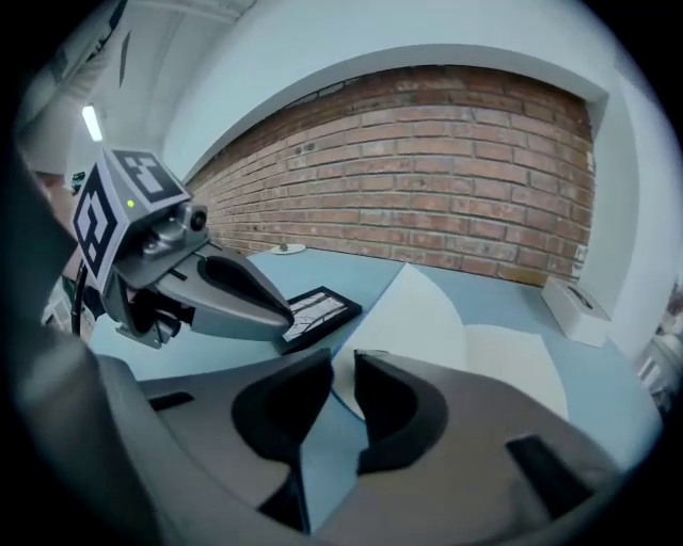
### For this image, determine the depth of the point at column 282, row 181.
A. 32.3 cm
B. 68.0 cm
B

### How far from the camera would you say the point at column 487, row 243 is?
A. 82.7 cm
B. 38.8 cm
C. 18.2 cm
B

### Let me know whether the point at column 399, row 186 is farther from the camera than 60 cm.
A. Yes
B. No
B

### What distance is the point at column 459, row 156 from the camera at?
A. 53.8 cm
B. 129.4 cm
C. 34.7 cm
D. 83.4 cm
C

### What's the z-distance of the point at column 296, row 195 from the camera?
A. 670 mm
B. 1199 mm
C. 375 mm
A

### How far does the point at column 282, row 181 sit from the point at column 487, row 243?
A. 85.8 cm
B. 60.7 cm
A

